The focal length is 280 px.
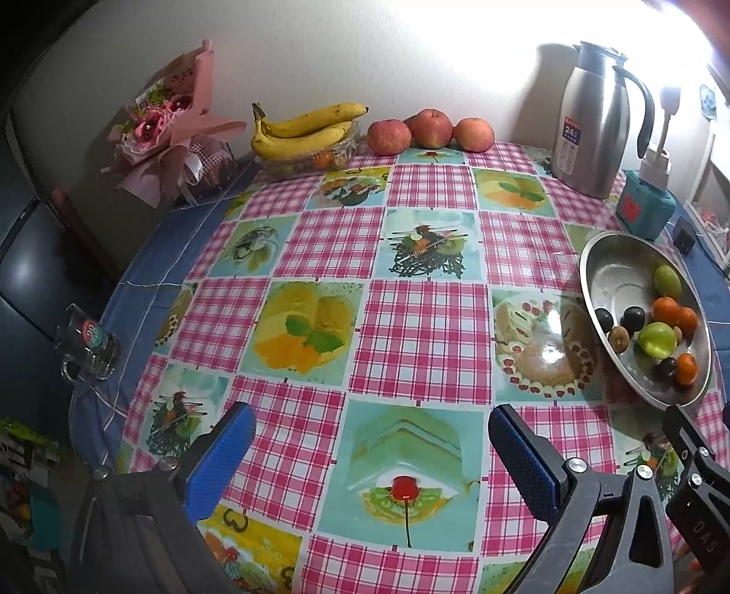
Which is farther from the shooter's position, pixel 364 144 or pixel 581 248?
pixel 364 144

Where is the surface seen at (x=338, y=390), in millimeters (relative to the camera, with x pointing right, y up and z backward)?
(-27, -59, -235)

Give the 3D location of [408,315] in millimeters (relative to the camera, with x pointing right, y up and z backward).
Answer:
(37, 6, -264)

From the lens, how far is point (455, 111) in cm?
40.1

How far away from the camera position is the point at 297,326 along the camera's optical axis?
0.278 meters

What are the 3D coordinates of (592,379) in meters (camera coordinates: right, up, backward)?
(0.206, -0.053, -0.196)

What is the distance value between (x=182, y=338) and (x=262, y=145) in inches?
13.56

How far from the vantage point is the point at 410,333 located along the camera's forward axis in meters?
0.254

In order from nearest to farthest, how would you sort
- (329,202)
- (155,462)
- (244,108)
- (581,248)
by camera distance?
(155,462) → (581,248) → (329,202) → (244,108)

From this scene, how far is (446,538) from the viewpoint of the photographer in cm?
15.1

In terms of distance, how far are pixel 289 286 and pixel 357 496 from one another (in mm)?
228

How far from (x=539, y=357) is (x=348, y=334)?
0.590 feet

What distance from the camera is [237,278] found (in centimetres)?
33.1

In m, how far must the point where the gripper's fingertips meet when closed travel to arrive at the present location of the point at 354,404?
0.103

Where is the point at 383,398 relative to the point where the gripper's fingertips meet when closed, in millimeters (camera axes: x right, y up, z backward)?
(12, -28, -96)

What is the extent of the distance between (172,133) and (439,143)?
464 millimetres

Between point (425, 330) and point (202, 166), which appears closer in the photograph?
point (425, 330)

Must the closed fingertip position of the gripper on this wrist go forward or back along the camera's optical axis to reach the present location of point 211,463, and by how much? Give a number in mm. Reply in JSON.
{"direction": "back", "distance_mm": 62}

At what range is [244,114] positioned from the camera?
1.452ft

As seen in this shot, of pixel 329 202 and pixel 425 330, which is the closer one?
pixel 425 330

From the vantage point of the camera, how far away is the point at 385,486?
0.602 ft

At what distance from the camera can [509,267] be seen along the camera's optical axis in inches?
10.71

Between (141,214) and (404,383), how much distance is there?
71.5 cm

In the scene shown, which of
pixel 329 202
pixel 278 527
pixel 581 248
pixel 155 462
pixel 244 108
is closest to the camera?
pixel 278 527

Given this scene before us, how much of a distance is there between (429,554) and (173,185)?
61.3cm

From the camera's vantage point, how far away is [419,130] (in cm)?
40.3

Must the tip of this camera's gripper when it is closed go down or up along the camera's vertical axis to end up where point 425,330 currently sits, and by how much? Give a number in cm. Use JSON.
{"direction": "up", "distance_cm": 2.7}
